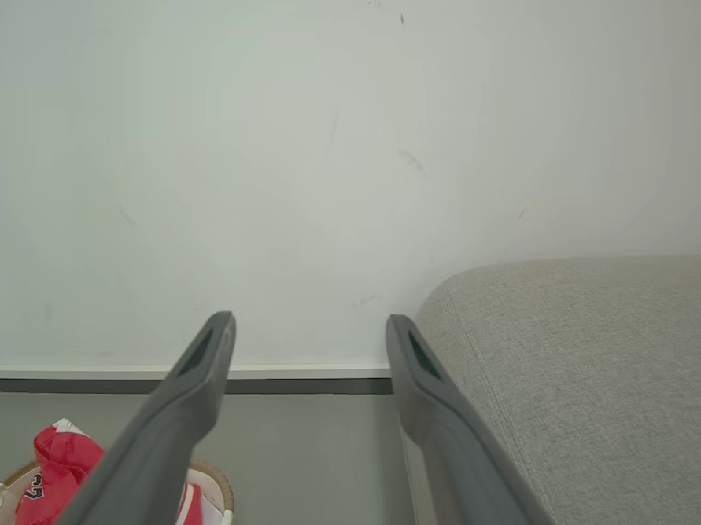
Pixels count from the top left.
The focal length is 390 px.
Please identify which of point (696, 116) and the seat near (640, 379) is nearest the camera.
The seat near (640, 379)
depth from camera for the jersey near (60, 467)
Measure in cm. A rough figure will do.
About 41 cm
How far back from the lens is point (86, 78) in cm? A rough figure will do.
About 49 cm
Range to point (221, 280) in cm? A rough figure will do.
About 63 cm
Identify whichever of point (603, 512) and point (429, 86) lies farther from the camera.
Point (429, 86)
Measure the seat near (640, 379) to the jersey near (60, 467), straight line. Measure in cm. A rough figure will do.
About 60 cm
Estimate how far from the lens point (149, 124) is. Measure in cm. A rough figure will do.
About 52 cm
